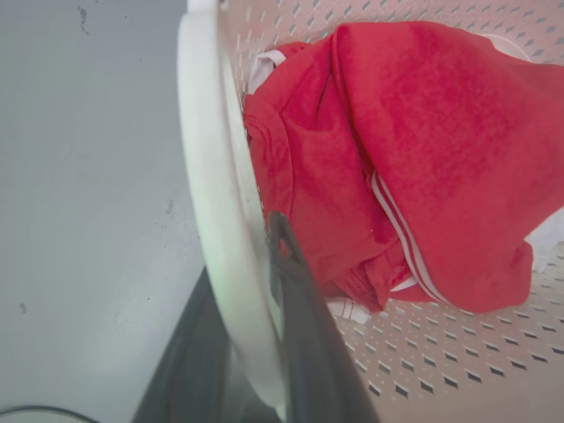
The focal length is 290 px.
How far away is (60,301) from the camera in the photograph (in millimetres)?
376

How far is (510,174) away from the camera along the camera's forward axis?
16.7cm

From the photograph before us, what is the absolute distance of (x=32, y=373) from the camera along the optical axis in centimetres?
37.0

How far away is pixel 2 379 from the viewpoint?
1.201ft

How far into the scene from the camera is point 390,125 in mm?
173

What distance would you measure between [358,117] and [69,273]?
421mm

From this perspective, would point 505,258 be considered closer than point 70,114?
Yes

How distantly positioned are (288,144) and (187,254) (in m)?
0.274

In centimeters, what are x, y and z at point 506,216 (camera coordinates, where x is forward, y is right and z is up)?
(17.1, 12.9, -0.3)

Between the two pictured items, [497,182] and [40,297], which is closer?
[497,182]

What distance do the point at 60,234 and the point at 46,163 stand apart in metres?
0.102

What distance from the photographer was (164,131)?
389 mm

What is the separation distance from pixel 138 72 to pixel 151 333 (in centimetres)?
36.5

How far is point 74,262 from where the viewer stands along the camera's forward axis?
0.378 metres

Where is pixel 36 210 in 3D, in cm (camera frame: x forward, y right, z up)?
(37.2, -34.1, 0.2)

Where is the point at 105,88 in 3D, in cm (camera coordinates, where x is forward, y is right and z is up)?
(37.8, -24.7, 17.2)

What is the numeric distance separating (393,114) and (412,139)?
0.018m

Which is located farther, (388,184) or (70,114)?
(70,114)

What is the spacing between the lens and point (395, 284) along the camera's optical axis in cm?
20.9

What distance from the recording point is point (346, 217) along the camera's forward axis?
186 mm

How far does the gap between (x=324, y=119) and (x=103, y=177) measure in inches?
13.21
